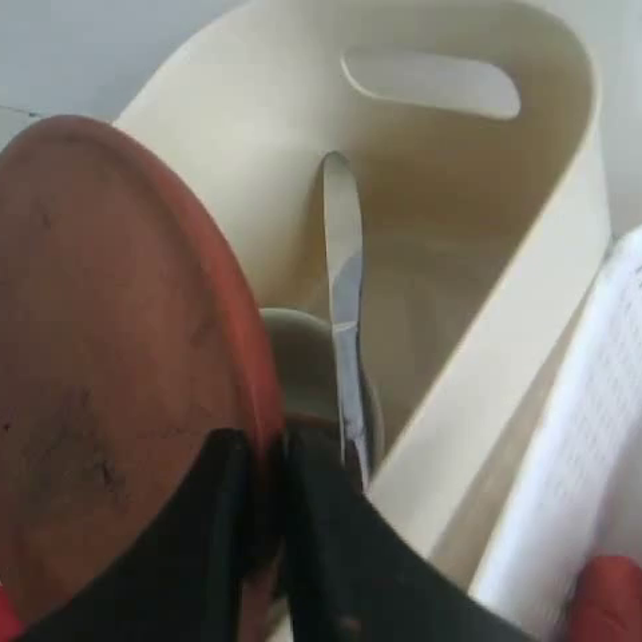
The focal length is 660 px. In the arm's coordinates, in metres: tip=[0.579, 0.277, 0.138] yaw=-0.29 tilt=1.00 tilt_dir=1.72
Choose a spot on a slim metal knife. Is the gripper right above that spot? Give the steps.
Slim metal knife: at (343, 217)
Where the gripper would land: (426, 544)
Offset right in the picture: about -0.035 m
Offset up in the picture: about 0.145 m
Picture right, in the arm's axes = (cos(yaw), sin(yaw)) = (cos(-0.29), sin(-0.29)) = (0.958, -0.286)
Picture up, in the arm's axes = (-sin(yaw), cos(yaw)) = (0.286, 0.958)
Move = offset right * picture right + offset up * picture up = -0.035 * (0.958, -0.286) + 0.145 * (0.286, 0.958) = (0.008, 0.149) m
New position = tip + move = (0.579, 0.277) + (0.008, 0.149) = (0.587, 0.426) m
Length of the move = sqrt(0.008^2 + 0.149^2) = 0.149 m
Lined up (within 0.02 m)? 0.149 >= 0.02, so no
